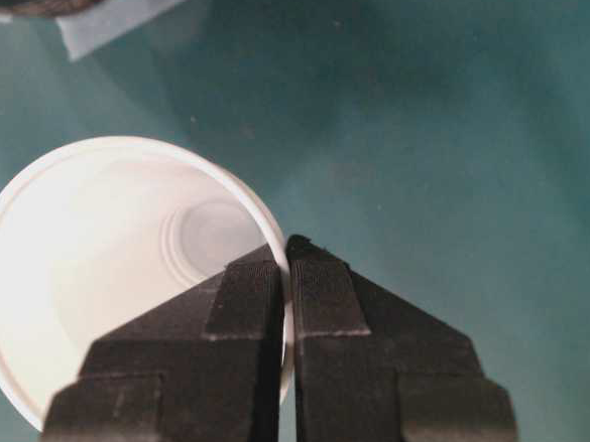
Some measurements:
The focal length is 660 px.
Between the spot at pixel x=332, y=241 and the white cup located at x=112, y=279, the distance is 9.7 cm.
Seen from the camera, of the spot at pixel x=337, y=382 and the white cup located at x=112, y=279 the further one is the white cup located at x=112, y=279.
The spot at pixel x=120, y=116 lies at roughly 24.9 cm from the camera.
Looking at the spot at pixel x=109, y=312 and the spot at pixel x=405, y=245, the camera sits closer to the spot at pixel x=109, y=312.
The spot at pixel x=230, y=43 lies at roughly 24.0 cm from the camera.
The range from the camera to the spot at pixel x=332, y=241 is 24.6 cm.
